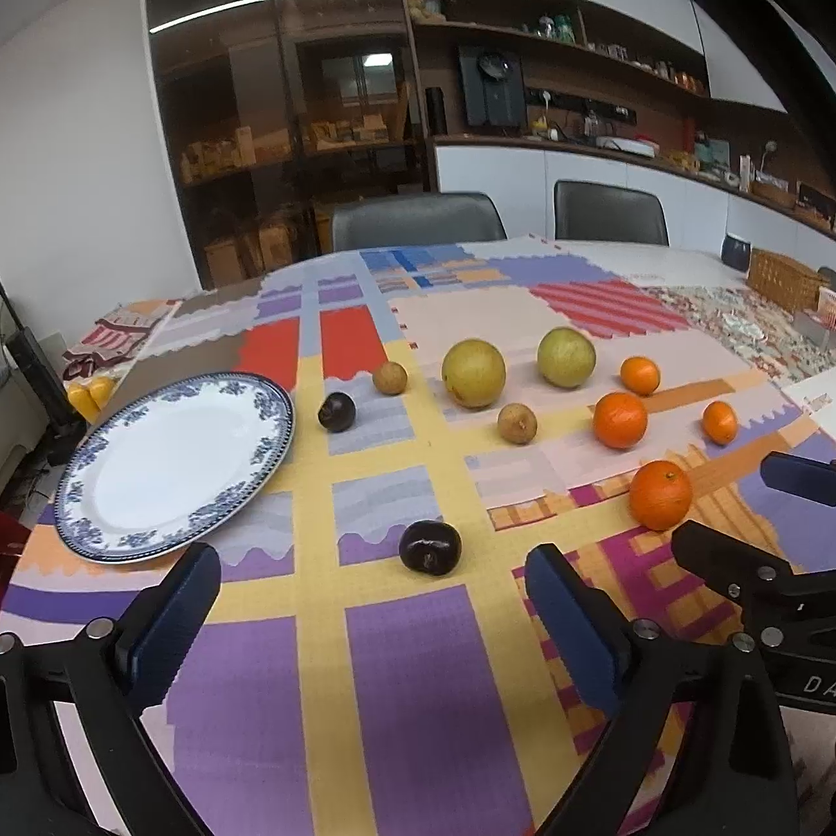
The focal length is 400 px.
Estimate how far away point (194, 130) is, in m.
0.96
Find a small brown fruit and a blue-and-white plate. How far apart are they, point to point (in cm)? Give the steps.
Small brown fruit: pixel (517, 425), depth ≈ 24.5 cm
Blue-and-white plate: pixel (185, 454), depth ≈ 28.8 cm
Offset in the image plane ≈ 24.2 cm
Depth offset = 28.8 − 24.5 = 4.3 cm
Straight-line distance = √(offset in the image plane² + depth offset²) = √(24.2² + 4.3²) = 24.6 cm
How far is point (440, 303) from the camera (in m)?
0.46
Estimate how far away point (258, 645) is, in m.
0.17
